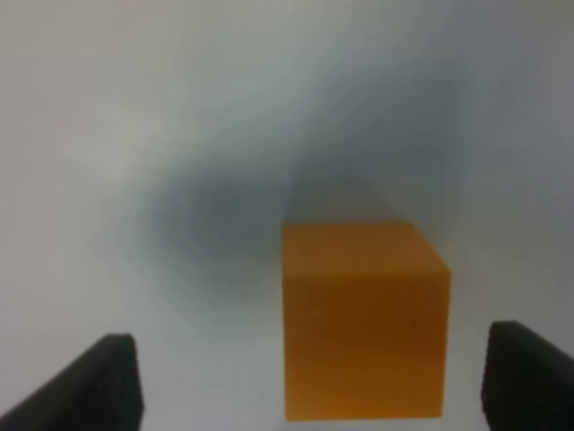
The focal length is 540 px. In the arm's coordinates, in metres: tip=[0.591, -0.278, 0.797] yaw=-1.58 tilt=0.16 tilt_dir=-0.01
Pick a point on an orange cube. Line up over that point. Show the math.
Orange cube: at (363, 318)
Going straight down, the gripper lands at: (304, 336)
Offset right in the image ~ 0.014 m
Offset up in the image ~ 0.005 m
Image right, in the arm's axes = (cos(yaw), sin(yaw)) = (cos(-1.58), sin(-1.58)) = (-0.009, -1.000)
Image up, in the arm's axes = (-sin(yaw), cos(yaw)) = (1.000, -0.009)
Move = offset right * image right + offset up * image up = 0.014 * (-0.009, -1.000) + 0.005 * (1.000, -0.009) = (0.005, -0.014) m
Goal = tip + move = (0.591, -0.278) + (0.005, -0.014) = (0.596, -0.292) m
Distance to move = sqrt(0.005**2 + (-0.014)**2) = 0.015 m
Lined up before the move (within 0.02 m)? 0.015 < 0.02, so yes
